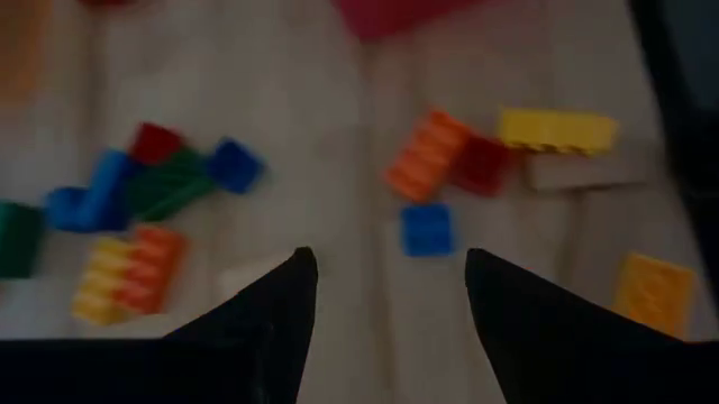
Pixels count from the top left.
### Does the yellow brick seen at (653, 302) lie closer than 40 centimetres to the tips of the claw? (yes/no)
Yes

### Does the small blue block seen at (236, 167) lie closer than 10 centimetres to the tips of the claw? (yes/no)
No

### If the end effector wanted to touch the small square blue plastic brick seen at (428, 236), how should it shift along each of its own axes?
Right 3.3 centimetres, down 4.5 centimetres, forward 12.0 centimetres

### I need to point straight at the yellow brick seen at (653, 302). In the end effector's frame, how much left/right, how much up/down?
Right 15.7 centimetres, down 6.8 centimetres

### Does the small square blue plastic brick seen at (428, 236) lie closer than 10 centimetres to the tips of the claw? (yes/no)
No

